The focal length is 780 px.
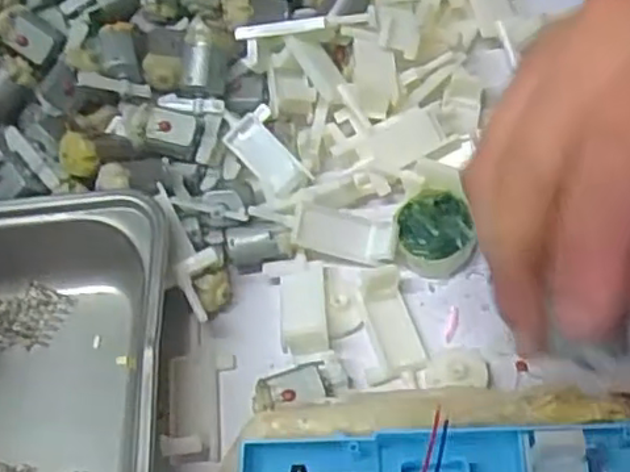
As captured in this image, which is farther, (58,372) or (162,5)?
(162,5)

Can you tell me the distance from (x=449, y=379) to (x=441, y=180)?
0.268ft

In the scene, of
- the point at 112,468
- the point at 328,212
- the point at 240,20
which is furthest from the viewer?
the point at 240,20

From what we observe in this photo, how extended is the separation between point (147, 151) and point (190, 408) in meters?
0.111

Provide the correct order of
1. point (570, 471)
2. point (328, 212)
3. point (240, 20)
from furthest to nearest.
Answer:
1. point (240, 20)
2. point (328, 212)
3. point (570, 471)

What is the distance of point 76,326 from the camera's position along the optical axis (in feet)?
1.051

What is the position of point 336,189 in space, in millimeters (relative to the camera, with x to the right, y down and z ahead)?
(9, -19, 325)

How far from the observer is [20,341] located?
0.320 meters

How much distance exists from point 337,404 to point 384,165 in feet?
0.355

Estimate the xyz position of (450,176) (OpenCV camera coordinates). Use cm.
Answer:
(5.6, -2.4, 31.9)

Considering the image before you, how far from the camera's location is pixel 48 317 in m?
0.323

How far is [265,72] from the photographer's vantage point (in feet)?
1.182

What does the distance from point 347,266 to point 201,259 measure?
0.060 metres

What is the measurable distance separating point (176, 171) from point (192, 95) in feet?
0.115

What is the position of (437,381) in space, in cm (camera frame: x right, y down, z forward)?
(4.7, 5.6, 29.6)

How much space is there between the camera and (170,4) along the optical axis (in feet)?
1.202

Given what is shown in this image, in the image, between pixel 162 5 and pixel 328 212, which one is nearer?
pixel 328 212

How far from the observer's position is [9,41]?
1.157 ft

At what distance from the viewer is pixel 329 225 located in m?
0.317

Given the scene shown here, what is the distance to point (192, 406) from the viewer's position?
11.85 inches

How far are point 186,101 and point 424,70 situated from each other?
106mm

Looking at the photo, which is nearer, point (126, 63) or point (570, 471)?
point (570, 471)

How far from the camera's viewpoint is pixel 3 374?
12.36 inches
